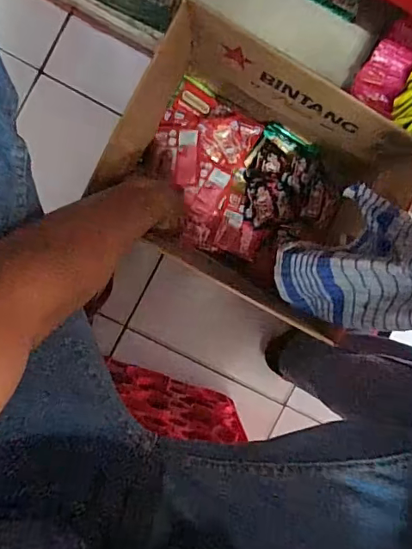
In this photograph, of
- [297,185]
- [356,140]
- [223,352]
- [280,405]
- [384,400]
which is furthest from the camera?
[223,352]

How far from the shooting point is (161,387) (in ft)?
2.427

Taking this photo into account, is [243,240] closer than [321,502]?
No

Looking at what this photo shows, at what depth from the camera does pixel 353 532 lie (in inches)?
14.33

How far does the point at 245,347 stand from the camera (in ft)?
3.721

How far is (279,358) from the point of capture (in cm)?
75.1

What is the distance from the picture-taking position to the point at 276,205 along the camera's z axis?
28.17 inches

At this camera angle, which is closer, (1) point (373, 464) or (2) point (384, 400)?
(1) point (373, 464)

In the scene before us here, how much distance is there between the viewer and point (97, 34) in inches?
28.99

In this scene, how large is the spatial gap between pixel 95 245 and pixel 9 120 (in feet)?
0.339

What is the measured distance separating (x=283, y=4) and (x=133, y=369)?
61.6cm

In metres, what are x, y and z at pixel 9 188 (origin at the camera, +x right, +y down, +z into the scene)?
(-0.137, -0.060, 0.339)

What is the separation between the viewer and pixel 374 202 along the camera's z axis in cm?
51.7

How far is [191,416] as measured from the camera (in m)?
0.675

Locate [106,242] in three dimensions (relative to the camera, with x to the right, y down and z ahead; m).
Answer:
(-0.077, -0.025, 0.374)

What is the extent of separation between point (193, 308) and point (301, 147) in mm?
504

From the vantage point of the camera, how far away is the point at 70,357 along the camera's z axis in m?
0.396

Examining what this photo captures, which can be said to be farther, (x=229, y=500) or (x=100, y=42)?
(x=100, y=42)

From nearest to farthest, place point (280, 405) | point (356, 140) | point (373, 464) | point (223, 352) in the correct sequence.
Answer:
1. point (373, 464)
2. point (356, 140)
3. point (280, 405)
4. point (223, 352)

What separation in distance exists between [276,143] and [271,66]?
0.197 m

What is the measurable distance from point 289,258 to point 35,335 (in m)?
0.319

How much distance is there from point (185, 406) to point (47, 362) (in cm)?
35.5

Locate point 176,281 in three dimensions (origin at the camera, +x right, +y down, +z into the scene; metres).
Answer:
(-0.065, 0.015, 1.095)
